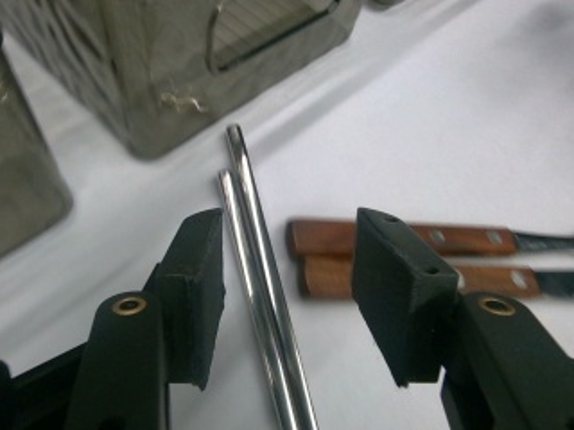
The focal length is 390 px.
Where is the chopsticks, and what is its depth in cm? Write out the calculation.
Pixel: (252, 269)
Edge pixels: (243, 285), (278, 276)
Span in pixels = √((278 - 243)² + (285 - 276)²) = 36 px
True span ≈ 1.4 cm
Depth = focal length × true span / span in pixels = 390 × 1.4 / 36 = 15.2 cm
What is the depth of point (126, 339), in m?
0.06
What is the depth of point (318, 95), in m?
0.20
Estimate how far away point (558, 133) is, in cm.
21.8
